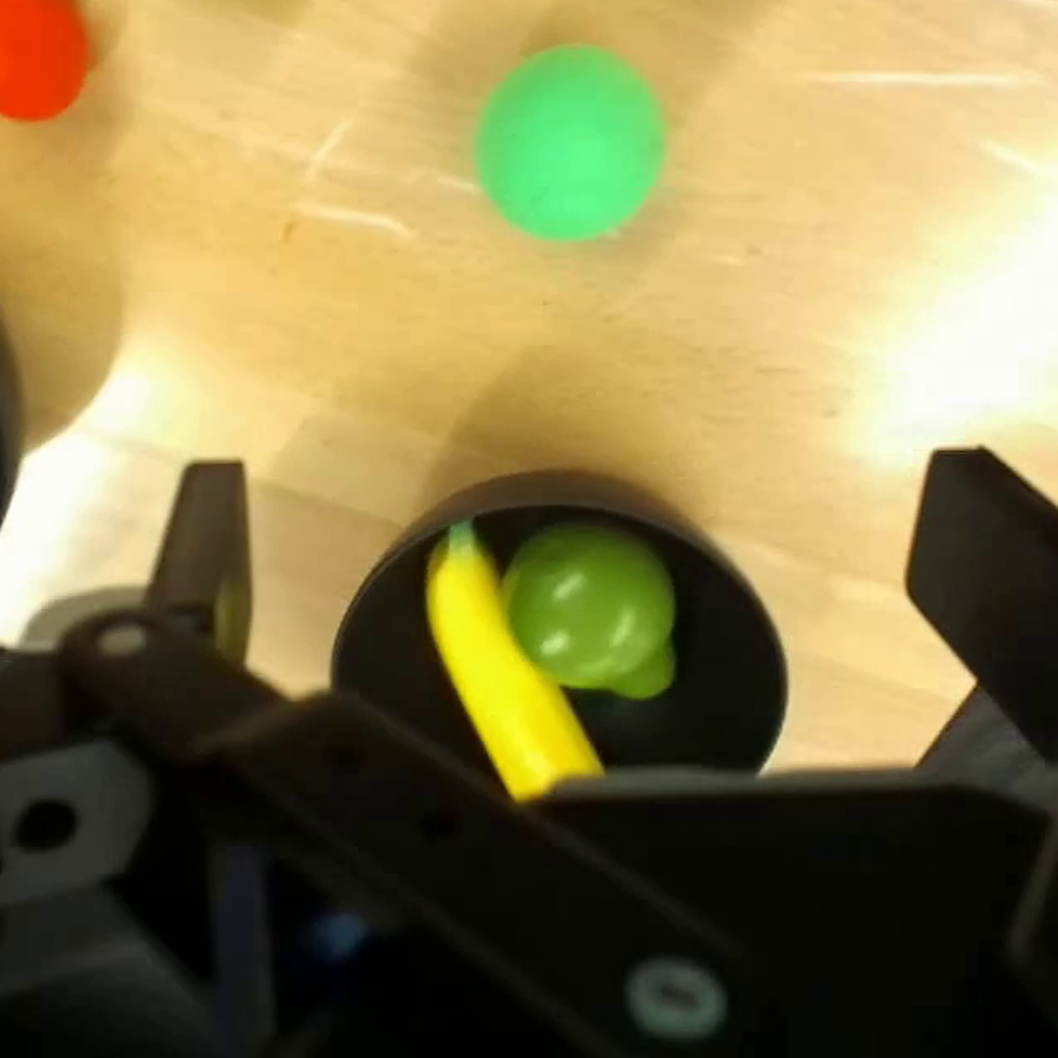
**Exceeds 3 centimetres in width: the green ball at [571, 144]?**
yep

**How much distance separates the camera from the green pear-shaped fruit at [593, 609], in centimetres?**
44.5 centimetres

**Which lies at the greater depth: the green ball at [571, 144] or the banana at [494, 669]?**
the banana

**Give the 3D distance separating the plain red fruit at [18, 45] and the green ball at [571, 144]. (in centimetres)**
17.9 centimetres

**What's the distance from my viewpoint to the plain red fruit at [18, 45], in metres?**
0.388 metres

